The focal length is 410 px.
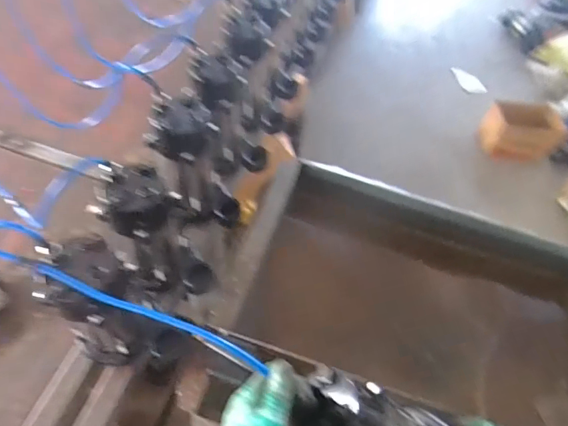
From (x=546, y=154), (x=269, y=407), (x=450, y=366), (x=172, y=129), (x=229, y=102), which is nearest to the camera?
(x=269, y=407)

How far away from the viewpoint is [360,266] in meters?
0.98

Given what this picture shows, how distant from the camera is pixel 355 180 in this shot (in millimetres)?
954

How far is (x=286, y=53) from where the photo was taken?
41.92 inches

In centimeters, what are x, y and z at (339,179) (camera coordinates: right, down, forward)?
(13.2, -7.9, 96.6)

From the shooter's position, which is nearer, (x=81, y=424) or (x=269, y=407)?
(x=269, y=407)

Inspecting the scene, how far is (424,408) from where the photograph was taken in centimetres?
58.1

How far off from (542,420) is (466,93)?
1685mm

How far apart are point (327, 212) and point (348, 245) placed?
95mm

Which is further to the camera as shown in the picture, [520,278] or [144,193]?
[520,278]

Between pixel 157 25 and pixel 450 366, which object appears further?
pixel 157 25

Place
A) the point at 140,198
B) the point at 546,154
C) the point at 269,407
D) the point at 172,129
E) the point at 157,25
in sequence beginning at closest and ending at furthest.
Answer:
the point at 269,407
the point at 140,198
the point at 172,129
the point at 157,25
the point at 546,154

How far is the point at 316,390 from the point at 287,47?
88.2 centimetres

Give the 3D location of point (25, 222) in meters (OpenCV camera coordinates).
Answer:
(-0.399, 0.014, 0.626)

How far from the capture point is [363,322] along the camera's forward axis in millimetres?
981

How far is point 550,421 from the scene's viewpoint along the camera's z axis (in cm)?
91.4

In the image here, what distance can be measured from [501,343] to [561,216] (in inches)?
57.64

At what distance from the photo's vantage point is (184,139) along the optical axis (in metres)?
0.64

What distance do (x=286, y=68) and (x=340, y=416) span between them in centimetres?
87.9

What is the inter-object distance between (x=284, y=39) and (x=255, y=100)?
25.1cm

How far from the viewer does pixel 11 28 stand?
74.1cm

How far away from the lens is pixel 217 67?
2.313ft

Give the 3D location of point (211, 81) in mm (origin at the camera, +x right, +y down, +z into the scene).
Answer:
(-124, -226, 698)
